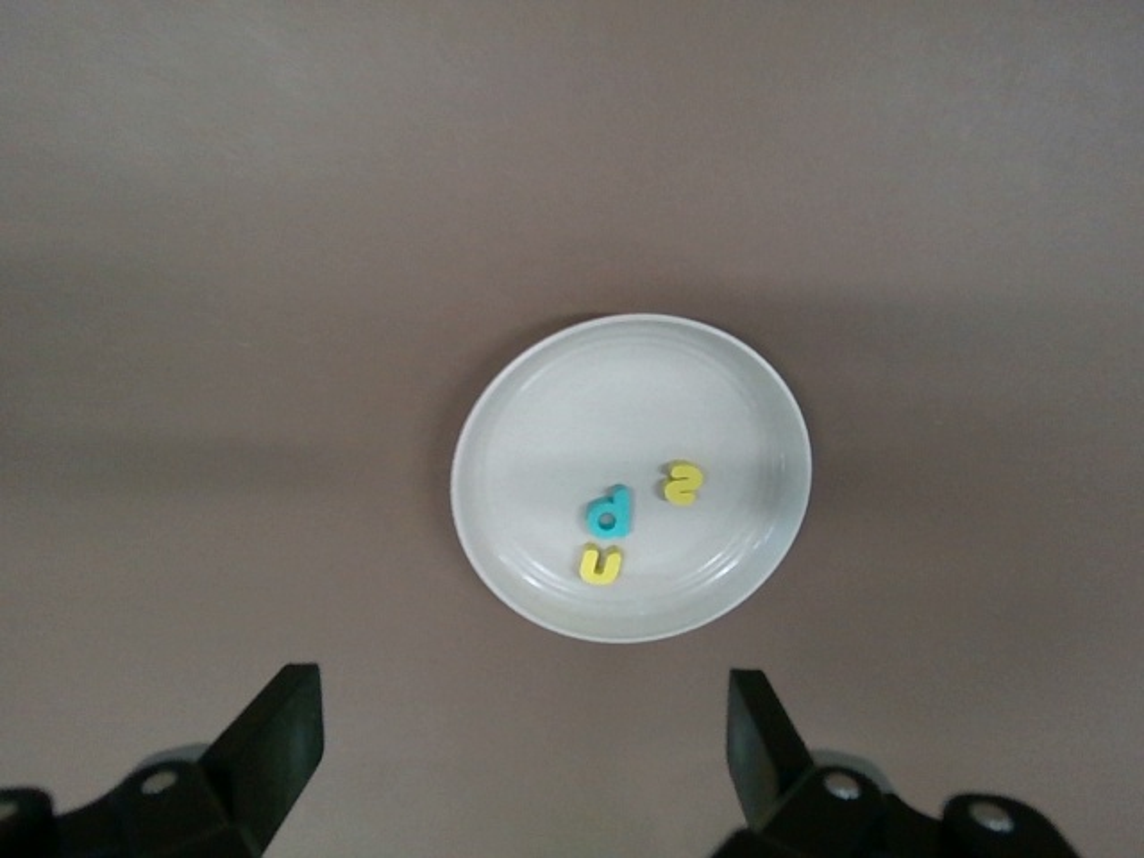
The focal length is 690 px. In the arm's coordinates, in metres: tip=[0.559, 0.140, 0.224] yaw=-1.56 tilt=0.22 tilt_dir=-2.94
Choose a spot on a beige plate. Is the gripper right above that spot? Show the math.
Beige plate: pixel (517, 383)
Going straight down, the gripper lands at: (534, 407)
Error right in the picture ≈ -0.009 m
Error up in the picture ≈ 0.015 m
Picture right, in the arm's axes = (cos(yaw), sin(yaw)) = (cos(-1.56), sin(-1.56)) = (0.011, -1.000)
Picture up, in the arm's axes = (-sin(yaw), cos(yaw)) = (1.000, 0.011)
Move = error right × picture right + error up × picture up = -0.009 × (0.011, -1.000) + 0.015 × (1.000, 0.011) = (0.015, 0.009) m
Target = tip + move = (0.559, 0.140) + (0.015, 0.009) = (0.574, 0.149) m
Length of the move = √(0.015² + 0.009²) = 0.017 m
Lined up (within 0.02 m)? 0.017 < 0.02, so yes
